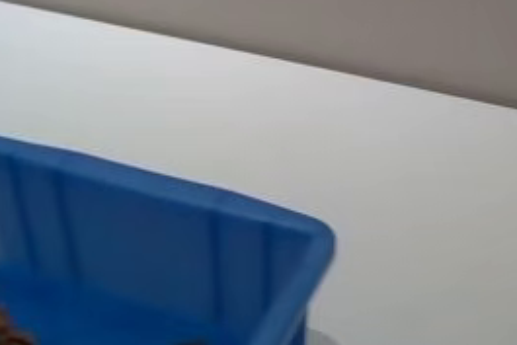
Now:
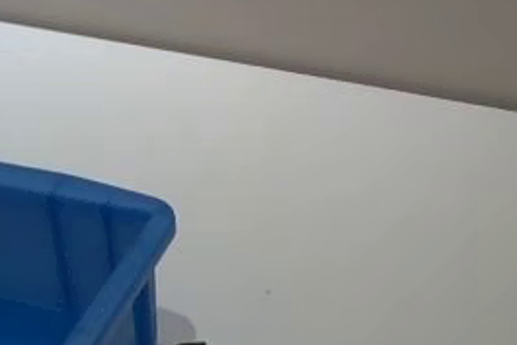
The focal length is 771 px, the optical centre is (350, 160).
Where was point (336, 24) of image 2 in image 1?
[476, 41]
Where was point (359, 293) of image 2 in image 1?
[506, 322]
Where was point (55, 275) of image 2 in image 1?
[209, 288]
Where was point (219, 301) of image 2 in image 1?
[364, 321]
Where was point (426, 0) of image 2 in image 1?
out of view
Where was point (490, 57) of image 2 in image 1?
out of view
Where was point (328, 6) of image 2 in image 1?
[469, 23]
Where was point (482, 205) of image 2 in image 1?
out of view
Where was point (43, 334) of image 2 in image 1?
out of view
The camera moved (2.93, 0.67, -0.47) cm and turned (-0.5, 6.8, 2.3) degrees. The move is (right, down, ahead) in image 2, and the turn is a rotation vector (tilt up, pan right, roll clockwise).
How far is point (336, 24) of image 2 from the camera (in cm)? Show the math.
In image 1: (476, 41)
Lens distortion: small
With the camera's turn undone = (476, 41) rotated by (0.5, -6.8, -2.3) degrees = (379, 32)
Shift in x = 379 - 336 = 43 px
Pixels from centre = 379 - 350 = 29 px
Depth = (focal length * move right - pixels from centre * move ahead) / shift = (771 * 2.93 - 29 * (-0.47)) / 43 = (2259.03 - (-13.63)) / 43 = 2272.66 / 43 = 52.9 cm
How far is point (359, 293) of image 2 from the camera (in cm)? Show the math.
In image 1: (506, 322)
Lens distortion: small
With the camera's turn undone = (506, 322) rotated by (0.5, -6.8, -2.3) degrees = (418, 308)
Shift in x = 418 - 359 = 59 px
Pixels from centre = 418 - 350 = 68 px
Depth = (focal length * move right - pixels from centre * move ahead) / shift = (771 * 2.93 - 68 * (-0.47)) / 59 = (2259.03 - (-31.96)) / 59 = 2290.99 / 59 = 38.8 cm
